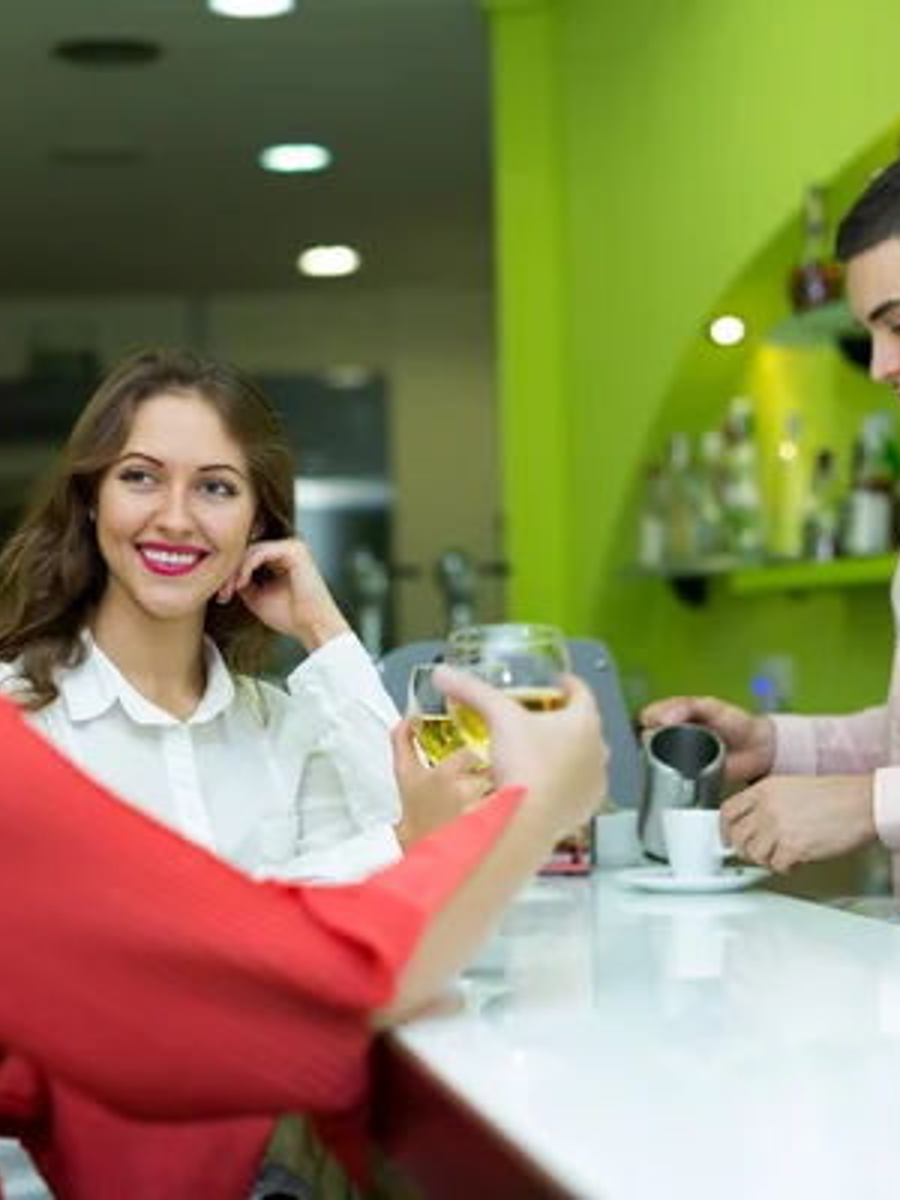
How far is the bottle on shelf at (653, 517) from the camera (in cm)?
496.1
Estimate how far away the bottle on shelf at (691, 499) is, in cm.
479.7
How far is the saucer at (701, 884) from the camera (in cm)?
214.6
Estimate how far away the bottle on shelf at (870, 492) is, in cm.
396.3
